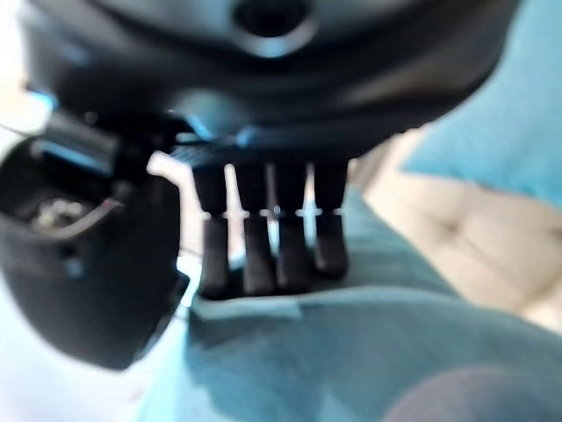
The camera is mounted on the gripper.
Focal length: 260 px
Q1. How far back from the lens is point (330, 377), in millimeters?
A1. It's 74 mm away.

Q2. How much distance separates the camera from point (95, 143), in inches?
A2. Approximately 1.8 in.

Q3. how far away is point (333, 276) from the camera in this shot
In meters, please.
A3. Around 0.107 m.

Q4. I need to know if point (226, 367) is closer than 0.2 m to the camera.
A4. yep

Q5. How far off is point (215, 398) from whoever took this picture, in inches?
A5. Somewhere near 2.5 in.

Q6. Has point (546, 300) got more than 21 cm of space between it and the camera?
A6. yep

